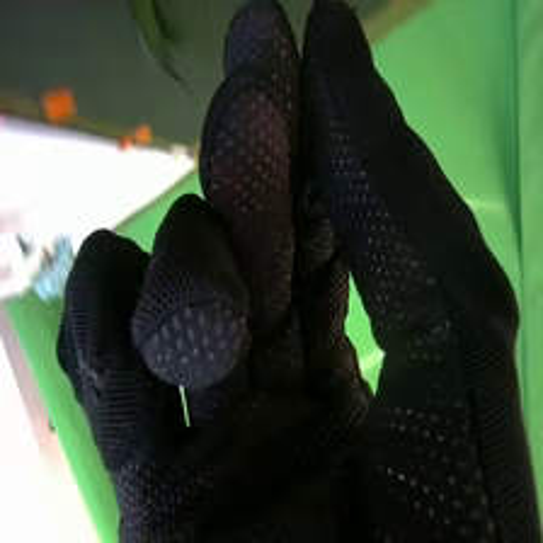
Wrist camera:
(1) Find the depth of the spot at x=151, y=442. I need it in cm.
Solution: 8.5 cm
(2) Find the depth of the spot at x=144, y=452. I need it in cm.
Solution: 8.5 cm
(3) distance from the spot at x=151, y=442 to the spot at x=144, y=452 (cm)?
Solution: 0.3 cm
